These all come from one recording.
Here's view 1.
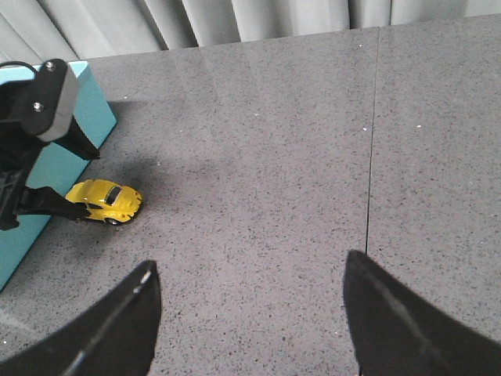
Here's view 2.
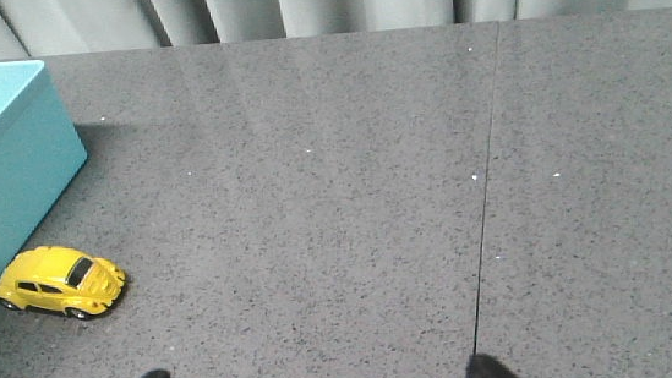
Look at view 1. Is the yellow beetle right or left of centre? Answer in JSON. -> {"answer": "left"}
